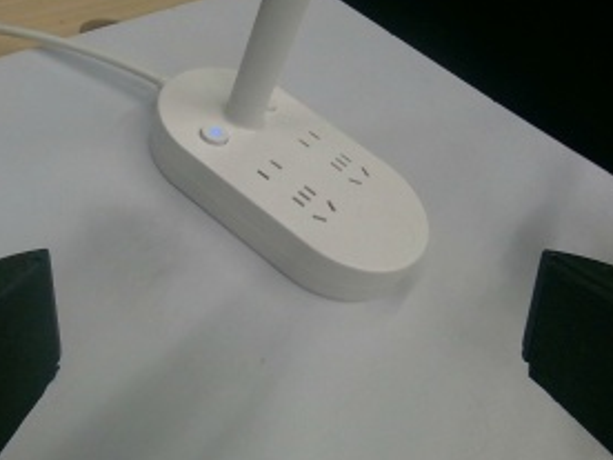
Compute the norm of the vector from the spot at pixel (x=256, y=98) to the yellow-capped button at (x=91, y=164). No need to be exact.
Not in frame
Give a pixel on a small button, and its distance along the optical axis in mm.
(x=214, y=136), 262 millimeters
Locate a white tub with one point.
Not in view
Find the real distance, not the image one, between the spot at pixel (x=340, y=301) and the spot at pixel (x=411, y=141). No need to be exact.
183 millimeters
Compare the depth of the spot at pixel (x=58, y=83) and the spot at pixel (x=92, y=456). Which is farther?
The spot at pixel (x=58, y=83)
